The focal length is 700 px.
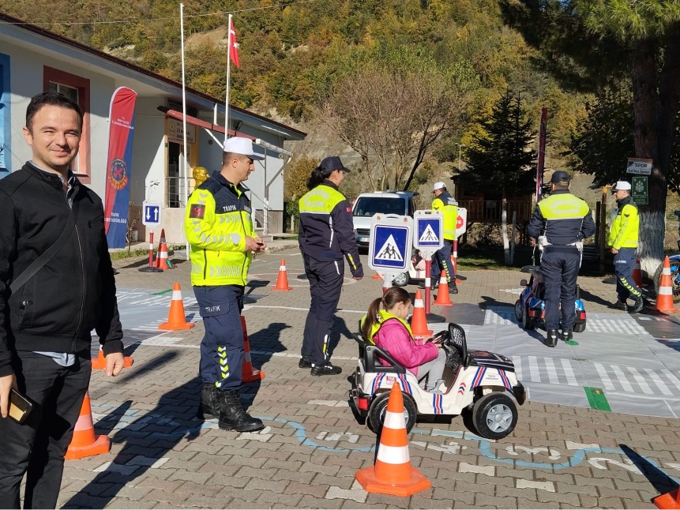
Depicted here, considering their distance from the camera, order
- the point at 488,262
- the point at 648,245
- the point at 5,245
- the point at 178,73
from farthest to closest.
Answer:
the point at 178,73, the point at 488,262, the point at 648,245, the point at 5,245

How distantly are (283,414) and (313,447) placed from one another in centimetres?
85

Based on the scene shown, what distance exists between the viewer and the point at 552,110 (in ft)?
164

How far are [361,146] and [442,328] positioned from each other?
25.7m

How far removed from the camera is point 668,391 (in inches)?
266

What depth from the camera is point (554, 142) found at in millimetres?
47920

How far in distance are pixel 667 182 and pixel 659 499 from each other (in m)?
14.6

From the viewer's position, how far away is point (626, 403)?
632cm

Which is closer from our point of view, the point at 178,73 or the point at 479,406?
the point at 479,406

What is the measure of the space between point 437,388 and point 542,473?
1203 mm

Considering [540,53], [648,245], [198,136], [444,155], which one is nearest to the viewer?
[648,245]

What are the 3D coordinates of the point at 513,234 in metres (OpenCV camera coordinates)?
(4.91, -0.59, 19.67)

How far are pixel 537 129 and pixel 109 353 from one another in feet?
156

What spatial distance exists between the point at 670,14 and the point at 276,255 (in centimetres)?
1398

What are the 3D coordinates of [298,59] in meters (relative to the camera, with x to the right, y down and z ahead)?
(-4.26, -19.92, 71.27)

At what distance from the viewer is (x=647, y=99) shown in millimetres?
14932

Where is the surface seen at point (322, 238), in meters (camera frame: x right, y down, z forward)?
(-0.17, -0.16, 7.04)

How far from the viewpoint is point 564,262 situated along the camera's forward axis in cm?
856

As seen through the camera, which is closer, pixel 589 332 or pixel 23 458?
pixel 23 458

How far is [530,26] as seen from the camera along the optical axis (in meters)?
16.5

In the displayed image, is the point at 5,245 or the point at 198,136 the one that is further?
the point at 198,136

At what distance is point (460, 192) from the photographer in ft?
90.6

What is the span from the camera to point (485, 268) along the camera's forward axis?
19.1 meters
